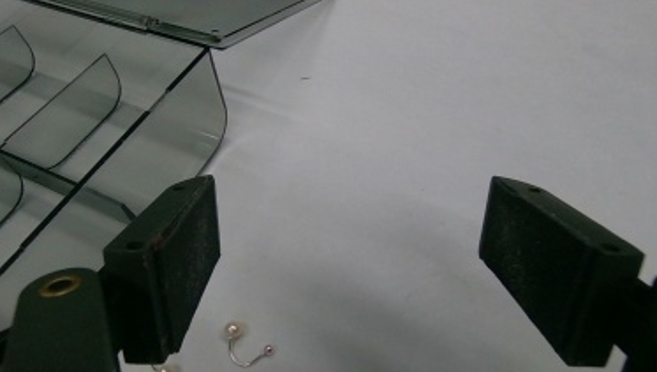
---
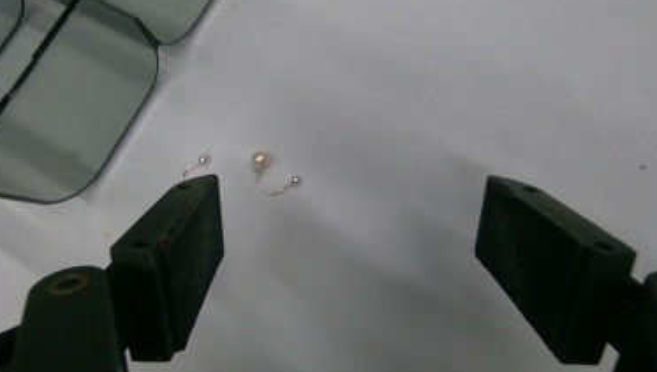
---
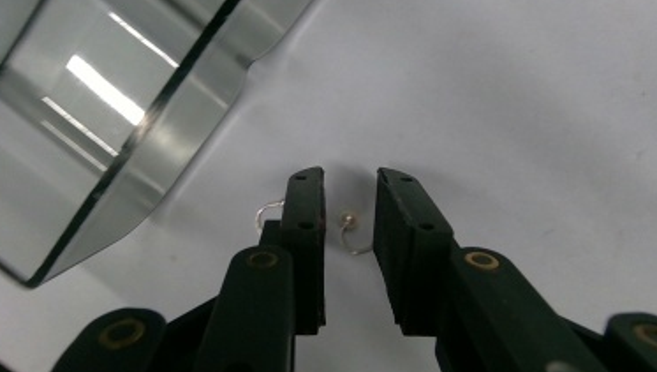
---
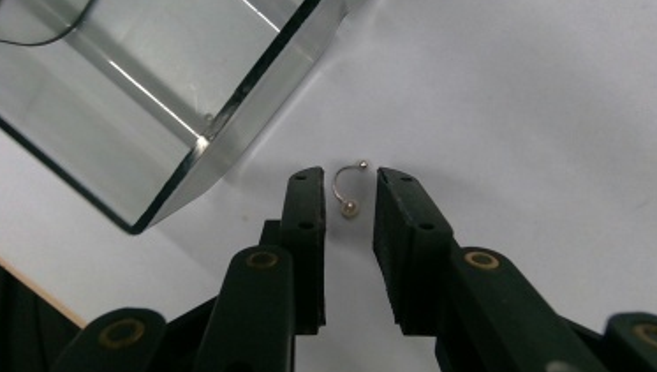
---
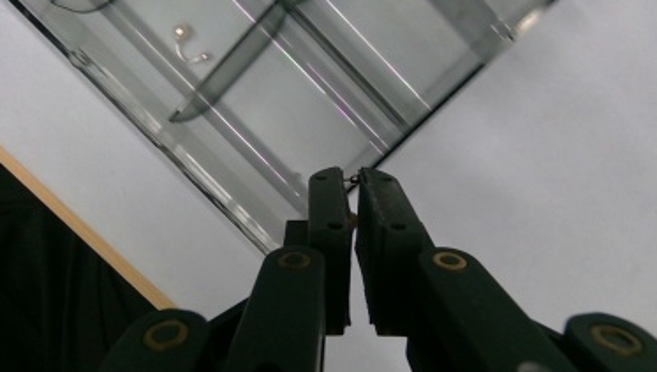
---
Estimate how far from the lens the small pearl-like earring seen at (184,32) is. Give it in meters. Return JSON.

{"value_m": 0.153}

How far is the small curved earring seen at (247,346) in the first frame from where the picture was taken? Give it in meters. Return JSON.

{"value_m": 0.122}

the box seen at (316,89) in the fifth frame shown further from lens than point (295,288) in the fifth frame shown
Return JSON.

{"value": true}

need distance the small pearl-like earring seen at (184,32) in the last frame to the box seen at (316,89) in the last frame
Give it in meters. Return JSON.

{"value_m": 0.058}

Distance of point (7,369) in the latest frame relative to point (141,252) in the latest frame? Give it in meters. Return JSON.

{"value_m": 0.178}

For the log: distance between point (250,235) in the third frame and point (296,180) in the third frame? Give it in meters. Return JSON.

{"value_m": 0.036}

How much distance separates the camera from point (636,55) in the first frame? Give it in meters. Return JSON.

{"value_m": 0.198}

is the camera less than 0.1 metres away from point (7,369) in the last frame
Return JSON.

{"value": false}

